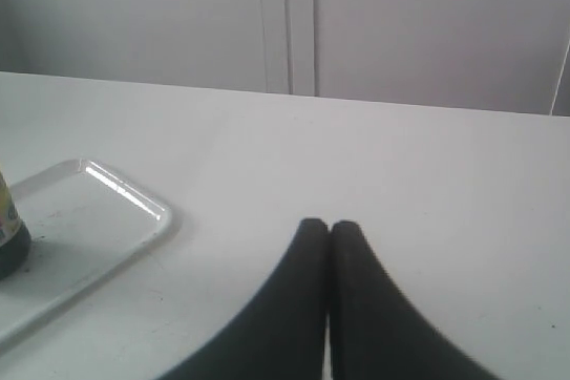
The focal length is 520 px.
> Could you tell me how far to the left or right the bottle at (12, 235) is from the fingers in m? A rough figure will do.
left by 0.28
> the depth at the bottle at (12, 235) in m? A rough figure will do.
0.46
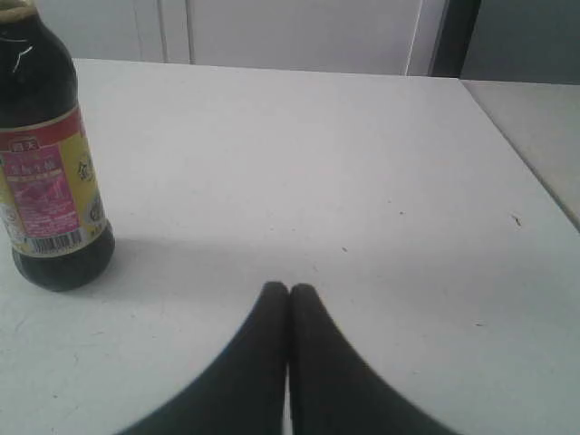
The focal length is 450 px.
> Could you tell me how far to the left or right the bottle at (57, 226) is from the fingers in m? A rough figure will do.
left by 0.14
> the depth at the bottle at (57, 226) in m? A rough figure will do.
0.29
